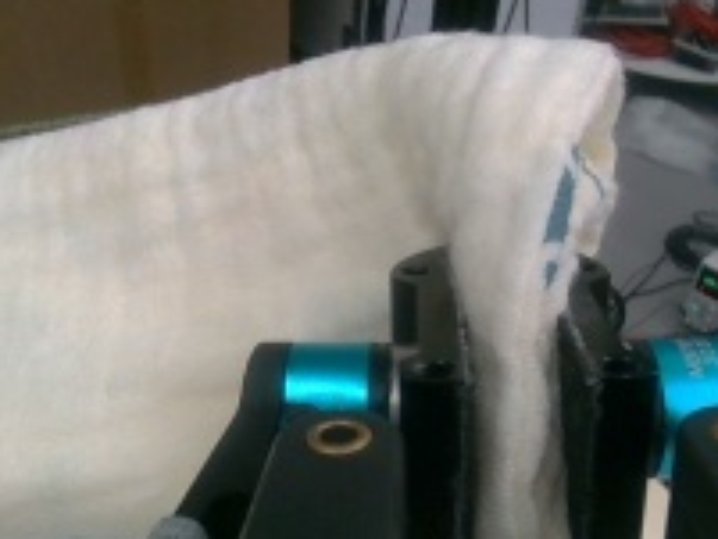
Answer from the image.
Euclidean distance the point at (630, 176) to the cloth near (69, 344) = 2196mm
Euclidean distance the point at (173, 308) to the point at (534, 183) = 88mm
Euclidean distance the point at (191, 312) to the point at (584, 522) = 98mm
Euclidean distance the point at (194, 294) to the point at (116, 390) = 24mm
